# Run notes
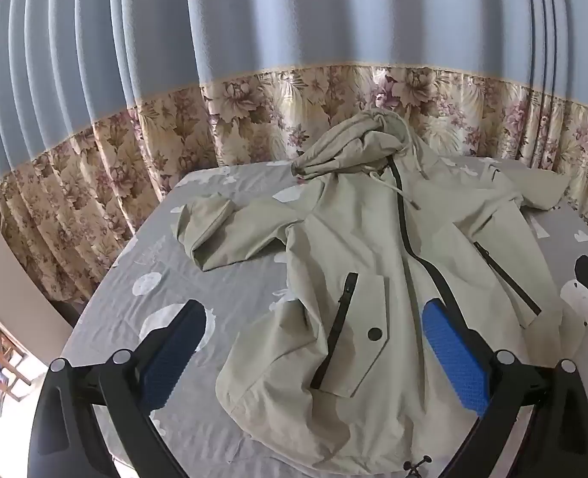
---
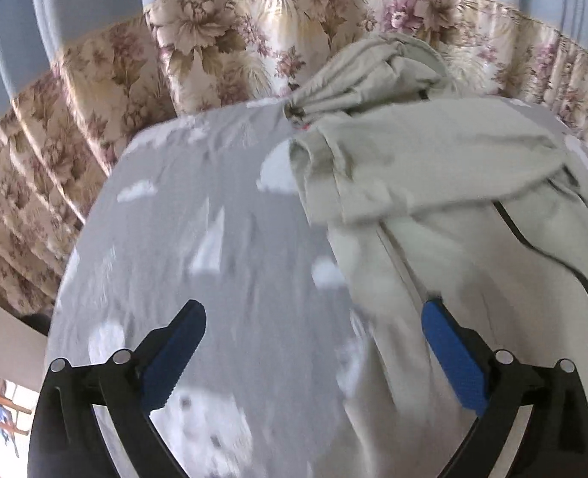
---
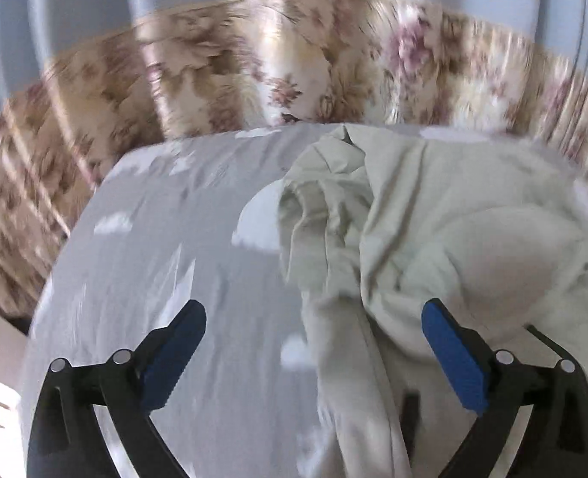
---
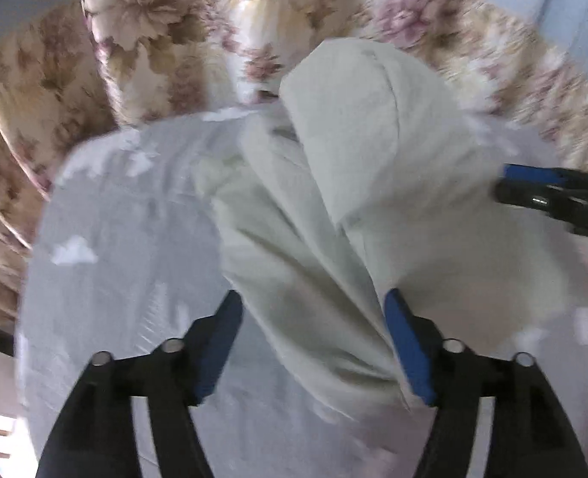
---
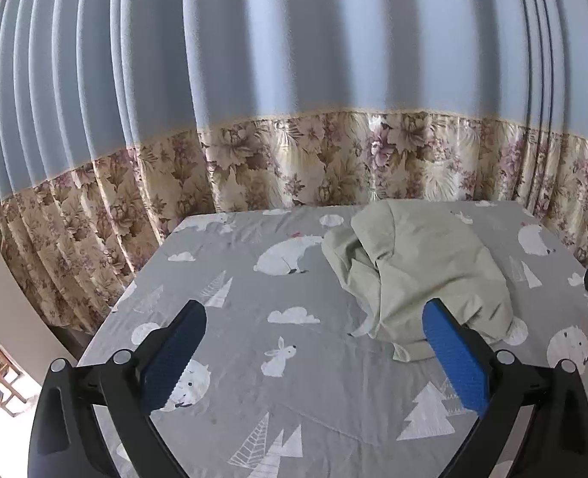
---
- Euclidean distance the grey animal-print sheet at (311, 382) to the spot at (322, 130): 23.5 inches
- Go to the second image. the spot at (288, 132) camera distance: 14.3 inches
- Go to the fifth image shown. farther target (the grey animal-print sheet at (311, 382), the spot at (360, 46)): The spot at (360, 46)
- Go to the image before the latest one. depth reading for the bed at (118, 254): 8.8 inches
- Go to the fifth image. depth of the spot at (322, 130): 26.0 inches
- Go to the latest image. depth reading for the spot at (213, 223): 27.6 inches
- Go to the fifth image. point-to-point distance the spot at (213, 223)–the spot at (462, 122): 28.9 inches
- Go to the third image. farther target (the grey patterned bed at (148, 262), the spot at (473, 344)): The grey patterned bed at (148, 262)
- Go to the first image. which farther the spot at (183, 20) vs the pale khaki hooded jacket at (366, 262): The spot at (183, 20)
